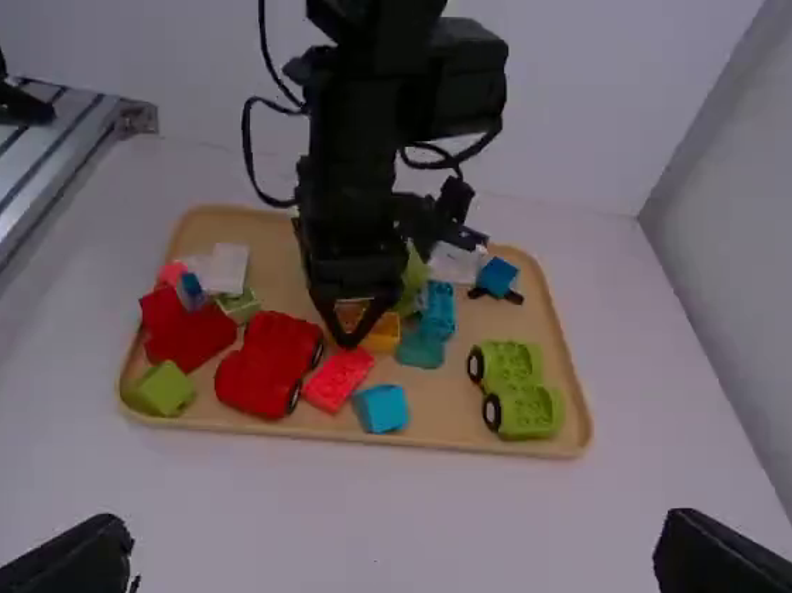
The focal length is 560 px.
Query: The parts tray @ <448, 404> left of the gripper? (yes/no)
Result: No
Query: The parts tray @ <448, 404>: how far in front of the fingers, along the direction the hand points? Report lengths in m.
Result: Approx. 0.321 m.
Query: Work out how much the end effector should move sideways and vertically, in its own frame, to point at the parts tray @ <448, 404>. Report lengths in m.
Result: Right by 0.044 m / down by 0.177 m.
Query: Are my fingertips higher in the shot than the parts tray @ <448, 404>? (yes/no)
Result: No.
